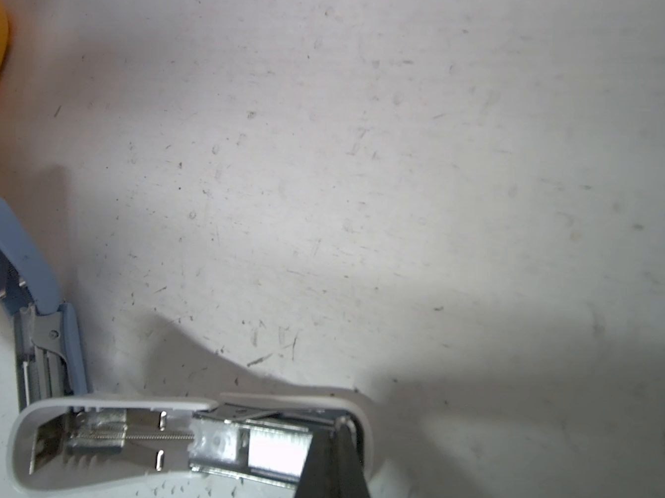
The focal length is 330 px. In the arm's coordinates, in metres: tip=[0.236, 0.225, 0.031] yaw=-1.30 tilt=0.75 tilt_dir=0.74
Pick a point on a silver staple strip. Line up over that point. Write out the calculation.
Silver staple strip: pixel (272, 449)
Where the gripper would land: (345, 430)
Error right in the image ≈ -0.023 m
Error up in the image ≈ -0.006 m
Image right, in the arm's axes = (cos(yaw), sin(yaw)) = (cos(-1.30), sin(-1.30)) = (0.267, -0.964)
Image up, in the arm's axes = (-sin(yaw), cos(yaw)) = (0.964, 0.267)
Move = error right × image right + error up × image up = -0.023 × (0.267, -0.964) + (-0.006) × (0.964, 0.267) = (-0.012, 0.021) m
Goal = tip + move = (0.236, 0.225) + (-0.012, 0.021) = (0.224, 0.246) m
Length of the move = √((-0.012)² + 0.021²) = 0.024 m
Lined up before moving (within 0.02 m)? 0.024 ≥ 0.02, so no
